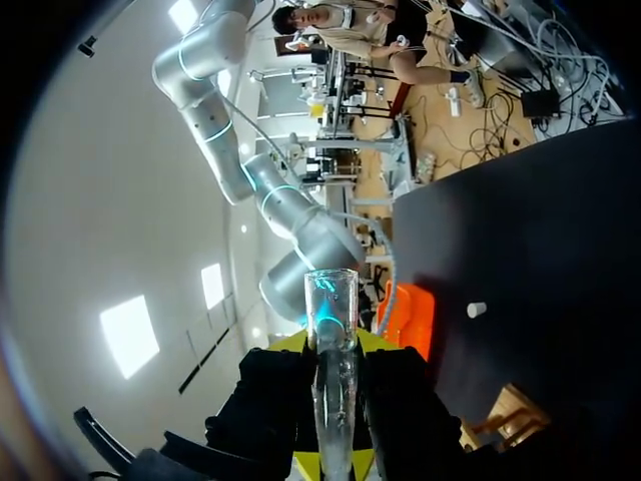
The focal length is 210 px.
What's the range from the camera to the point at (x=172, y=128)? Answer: 165.2 centimeters
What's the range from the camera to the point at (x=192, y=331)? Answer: 214.3 centimeters
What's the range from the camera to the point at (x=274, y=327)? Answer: 545.5 centimeters
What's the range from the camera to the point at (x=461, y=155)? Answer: 116.3 centimeters
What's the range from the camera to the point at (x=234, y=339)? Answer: 342.0 centimeters
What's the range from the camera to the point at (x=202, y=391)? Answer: 196.0 centimeters
